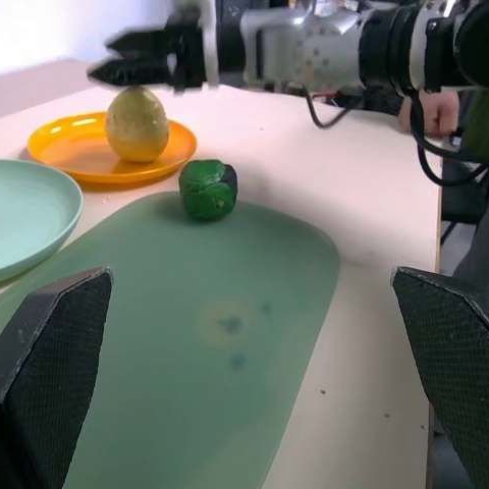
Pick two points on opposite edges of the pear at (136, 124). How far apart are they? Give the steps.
Physical size ≈ 6.9 cm
Opposite edges: (105, 124), (169, 124)
Size in pixels = 169 - 105 = 64 px
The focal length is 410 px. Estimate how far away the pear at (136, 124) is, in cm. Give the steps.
Depth = focal length · physical size / size in pixels = 410 · 6.9 / 64 = 44.2 cm
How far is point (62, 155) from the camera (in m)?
0.468
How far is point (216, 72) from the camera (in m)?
0.350
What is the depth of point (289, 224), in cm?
38.0
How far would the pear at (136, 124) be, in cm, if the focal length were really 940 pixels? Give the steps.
Depth = focal length · physical size / size in pixels = 940 · 6.9 / 64 = 101.3 cm
